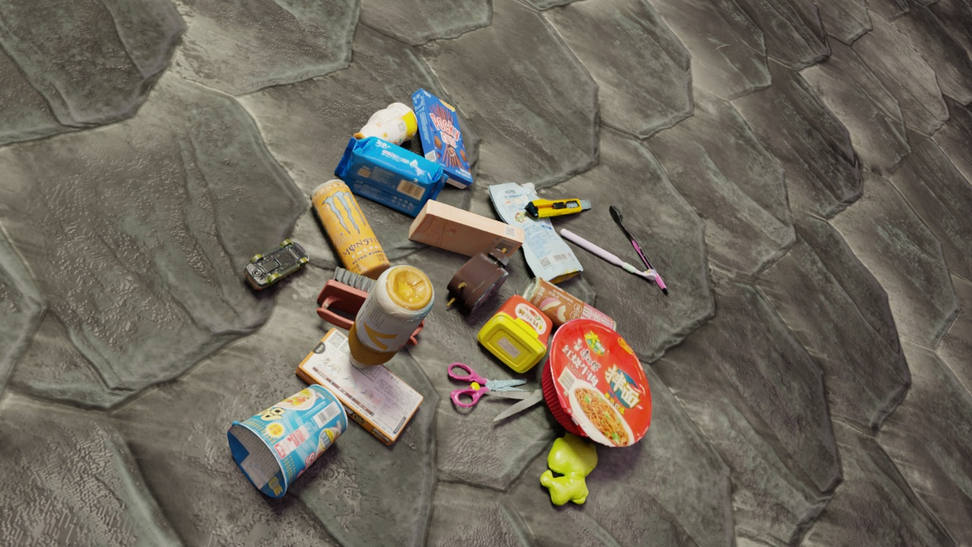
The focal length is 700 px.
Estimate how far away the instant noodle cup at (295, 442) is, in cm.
80.5
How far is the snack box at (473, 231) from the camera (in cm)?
105.0
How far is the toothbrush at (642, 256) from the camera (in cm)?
124.9
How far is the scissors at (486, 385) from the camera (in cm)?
99.2
